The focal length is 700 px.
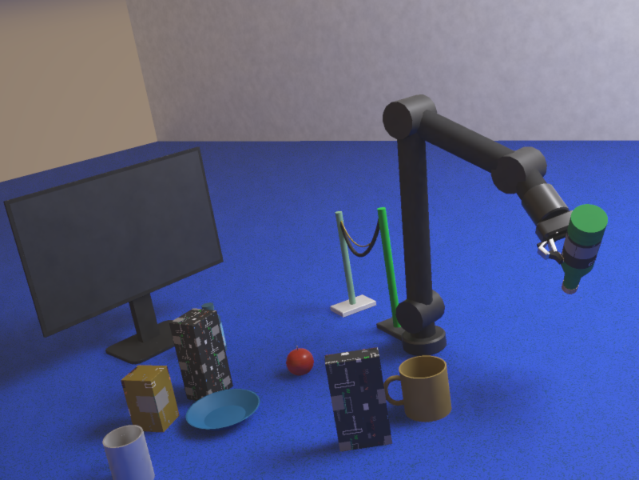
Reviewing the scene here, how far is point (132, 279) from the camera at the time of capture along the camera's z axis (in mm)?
1858

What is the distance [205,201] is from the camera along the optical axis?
2.00m

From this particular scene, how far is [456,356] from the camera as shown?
1.57 m

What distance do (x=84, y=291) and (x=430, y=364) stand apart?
0.90m

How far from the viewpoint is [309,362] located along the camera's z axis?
62.32 inches

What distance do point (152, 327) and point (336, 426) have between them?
81.9 centimetres

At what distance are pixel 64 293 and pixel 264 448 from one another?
0.70 metres

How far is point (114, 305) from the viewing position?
71.94 inches

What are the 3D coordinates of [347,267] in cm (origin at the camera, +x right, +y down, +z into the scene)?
(7.6, 7.4, 188.7)

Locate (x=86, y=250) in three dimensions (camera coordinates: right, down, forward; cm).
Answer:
(-58.3, 2.7, 175.8)

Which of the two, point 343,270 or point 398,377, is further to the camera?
point 343,270

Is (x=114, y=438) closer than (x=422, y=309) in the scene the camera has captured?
Yes

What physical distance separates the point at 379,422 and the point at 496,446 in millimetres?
208

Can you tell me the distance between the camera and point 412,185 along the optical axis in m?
1.48

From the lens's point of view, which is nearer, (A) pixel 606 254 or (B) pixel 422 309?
(B) pixel 422 309

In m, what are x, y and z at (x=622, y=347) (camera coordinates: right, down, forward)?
(0.644, 0.228, 1.492)

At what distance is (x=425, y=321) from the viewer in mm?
1570

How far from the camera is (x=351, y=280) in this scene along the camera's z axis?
1899 millimetres

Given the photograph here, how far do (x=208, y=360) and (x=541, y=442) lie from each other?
0.71 metres

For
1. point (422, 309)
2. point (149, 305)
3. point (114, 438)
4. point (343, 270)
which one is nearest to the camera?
point (114, 438)

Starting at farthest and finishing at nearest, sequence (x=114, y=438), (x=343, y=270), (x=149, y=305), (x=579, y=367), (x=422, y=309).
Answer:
(x=343, y=270)
(x=149, y=305)
(x=422, y=309)
(x=579, y=367)
(x=114, y=438)

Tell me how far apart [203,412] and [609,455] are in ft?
2.63

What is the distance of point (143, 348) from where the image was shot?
187.3cm
